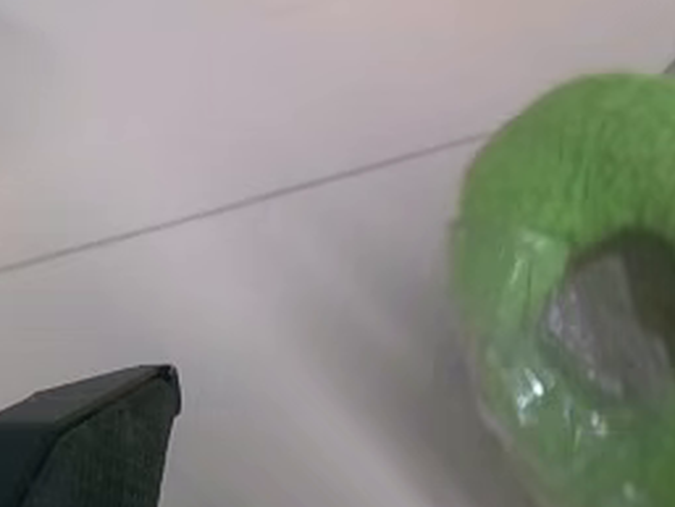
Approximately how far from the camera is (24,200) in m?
0.32

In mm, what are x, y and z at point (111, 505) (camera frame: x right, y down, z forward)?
(-18, 21, 85)

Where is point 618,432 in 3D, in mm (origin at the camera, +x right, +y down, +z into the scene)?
(37, 24, 132)

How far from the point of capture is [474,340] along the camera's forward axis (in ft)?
0.47

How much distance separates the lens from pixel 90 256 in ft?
1.01

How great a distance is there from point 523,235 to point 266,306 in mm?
166

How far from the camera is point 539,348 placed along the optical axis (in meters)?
0.14

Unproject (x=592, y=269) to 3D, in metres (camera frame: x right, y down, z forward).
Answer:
(0.034, 0.002, 0.135)

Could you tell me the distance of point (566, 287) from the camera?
0.449ft

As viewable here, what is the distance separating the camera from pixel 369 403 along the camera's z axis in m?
0.27

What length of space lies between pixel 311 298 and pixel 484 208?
16.1 cm

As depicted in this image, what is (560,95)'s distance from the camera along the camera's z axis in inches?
5.57

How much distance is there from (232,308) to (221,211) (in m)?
0.04

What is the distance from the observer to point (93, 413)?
84mm

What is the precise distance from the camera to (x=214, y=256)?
0.31 m
